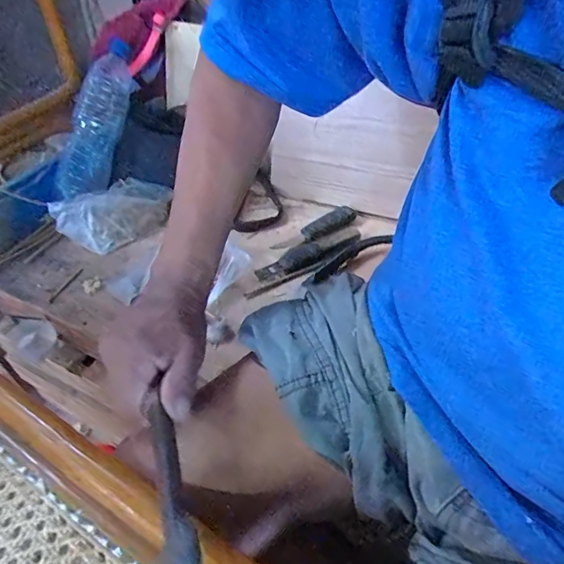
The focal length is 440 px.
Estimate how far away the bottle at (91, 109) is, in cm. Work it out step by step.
Opposite edges: (117, 37), (72, 198)
Physical span ~ 28.0 cm
Apparent span = sqrt((117 - 72)**2 + (198 - 37)**2) = 167 px
Depth = focal length * physical span / apparent span = 440 * 28.0 / 167 = 73.8 cm
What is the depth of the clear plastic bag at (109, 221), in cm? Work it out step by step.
Opposite edges: (56, 230), (172, 191)
Physical span ~ 19.2 cm
Apparent span = sqrt((172 - 56)**2 + (230 - 191)**2) = 122 px
Depth = focal length * physical span / apparent span = 440 * 19.2 / 122 = 69.2 cm
